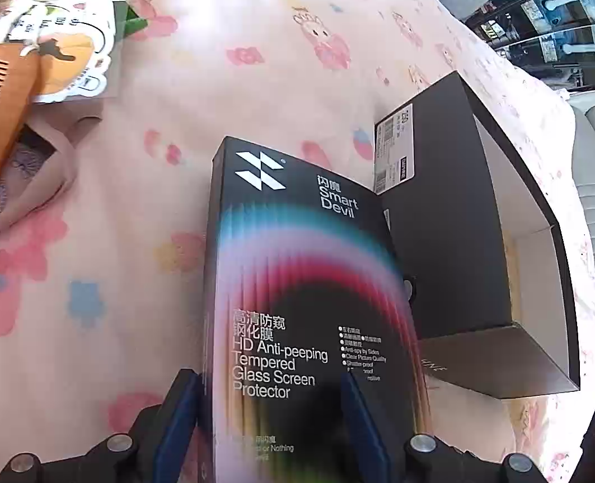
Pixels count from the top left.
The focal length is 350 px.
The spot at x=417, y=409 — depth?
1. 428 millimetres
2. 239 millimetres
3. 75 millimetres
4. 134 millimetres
4
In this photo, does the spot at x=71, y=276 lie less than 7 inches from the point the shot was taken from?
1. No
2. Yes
2
